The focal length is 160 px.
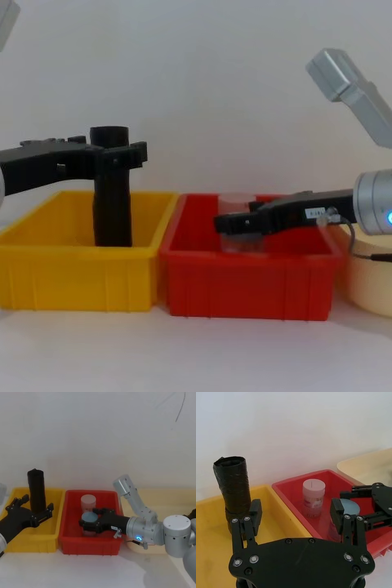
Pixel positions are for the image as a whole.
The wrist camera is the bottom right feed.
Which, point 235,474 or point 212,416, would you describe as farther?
point 212,416

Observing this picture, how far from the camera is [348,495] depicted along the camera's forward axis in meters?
0.307

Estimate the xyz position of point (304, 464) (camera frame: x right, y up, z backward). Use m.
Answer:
(0.029, 0.075, -0.466)

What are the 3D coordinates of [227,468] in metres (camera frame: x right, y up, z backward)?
(-0.098, 0.032, -0.236)

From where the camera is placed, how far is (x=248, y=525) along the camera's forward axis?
146 mm

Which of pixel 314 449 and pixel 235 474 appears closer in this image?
pixel 235 474

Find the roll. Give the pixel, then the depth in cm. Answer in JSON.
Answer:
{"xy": [232, 484], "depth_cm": 25.2}

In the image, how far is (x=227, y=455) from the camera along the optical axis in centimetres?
35.1

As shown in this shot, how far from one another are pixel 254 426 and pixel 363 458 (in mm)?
395

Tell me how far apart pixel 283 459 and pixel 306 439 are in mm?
84

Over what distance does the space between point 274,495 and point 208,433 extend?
0.594 ft

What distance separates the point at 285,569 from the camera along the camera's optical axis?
0.327 feet

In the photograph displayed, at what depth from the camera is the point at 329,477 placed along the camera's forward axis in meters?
0.454

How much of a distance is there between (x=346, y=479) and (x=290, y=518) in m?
0.195

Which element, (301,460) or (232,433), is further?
(301,460)

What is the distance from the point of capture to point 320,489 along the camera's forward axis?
0.351 metres

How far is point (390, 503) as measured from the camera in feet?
0.782

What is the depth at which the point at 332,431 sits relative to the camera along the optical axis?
0.468m
